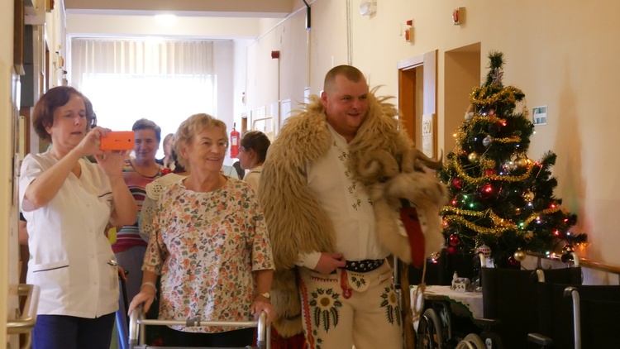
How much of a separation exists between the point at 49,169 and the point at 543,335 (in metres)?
2.10

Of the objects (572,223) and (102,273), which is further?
(572,223)

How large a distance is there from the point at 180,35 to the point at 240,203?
1307 cm

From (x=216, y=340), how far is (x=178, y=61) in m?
15.7

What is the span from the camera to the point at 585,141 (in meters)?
4.67

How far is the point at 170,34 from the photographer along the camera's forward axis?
15.2m

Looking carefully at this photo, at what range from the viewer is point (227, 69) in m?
18.0

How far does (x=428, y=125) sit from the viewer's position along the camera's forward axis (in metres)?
7.03

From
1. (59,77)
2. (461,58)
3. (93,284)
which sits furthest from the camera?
(59,77)

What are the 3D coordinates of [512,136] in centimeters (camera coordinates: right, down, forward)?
(114, -21, 453)

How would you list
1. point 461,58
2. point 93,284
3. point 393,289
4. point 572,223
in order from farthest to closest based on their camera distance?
point 461,58
point 572,223
point 393,289
point 93,284

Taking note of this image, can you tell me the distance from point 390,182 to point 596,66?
78.6 inches

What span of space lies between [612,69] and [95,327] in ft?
10.1

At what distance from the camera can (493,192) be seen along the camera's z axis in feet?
14.8

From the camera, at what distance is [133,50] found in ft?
58.7

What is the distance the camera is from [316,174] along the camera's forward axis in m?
3.22

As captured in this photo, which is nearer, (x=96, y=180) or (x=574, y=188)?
(x=96, y=180)

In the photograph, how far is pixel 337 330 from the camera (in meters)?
3.14

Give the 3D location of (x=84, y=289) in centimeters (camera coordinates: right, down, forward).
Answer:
(-76, 39, 270)

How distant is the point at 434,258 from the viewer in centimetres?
488

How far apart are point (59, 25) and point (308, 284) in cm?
698

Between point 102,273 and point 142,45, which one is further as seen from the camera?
point 142,45

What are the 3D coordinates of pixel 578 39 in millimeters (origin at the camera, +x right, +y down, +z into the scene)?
(1570, -791, 4719)
